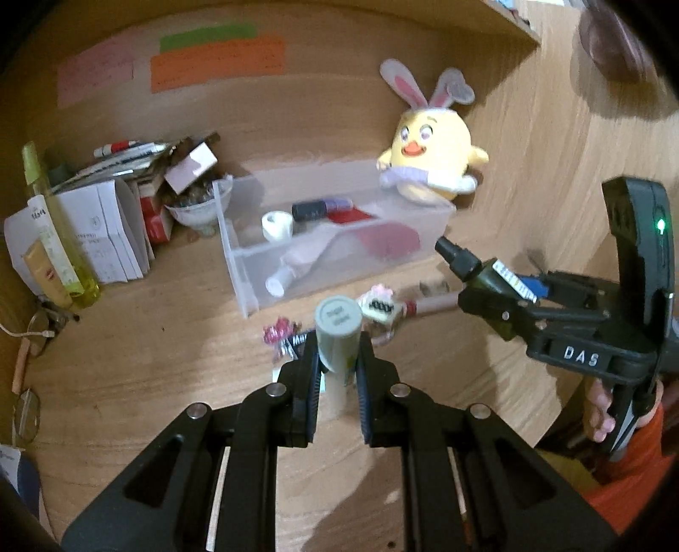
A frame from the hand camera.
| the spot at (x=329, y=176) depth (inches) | 14 |
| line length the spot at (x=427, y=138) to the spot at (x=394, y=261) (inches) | 9 |
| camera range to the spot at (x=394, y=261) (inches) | 12 |
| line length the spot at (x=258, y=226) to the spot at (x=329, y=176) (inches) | 5 |
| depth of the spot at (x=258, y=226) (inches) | 14 |
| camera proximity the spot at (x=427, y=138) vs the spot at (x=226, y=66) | spot at (x=226, y=66) |
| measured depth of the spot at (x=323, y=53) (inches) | 12 |
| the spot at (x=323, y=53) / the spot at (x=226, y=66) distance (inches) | 6 |
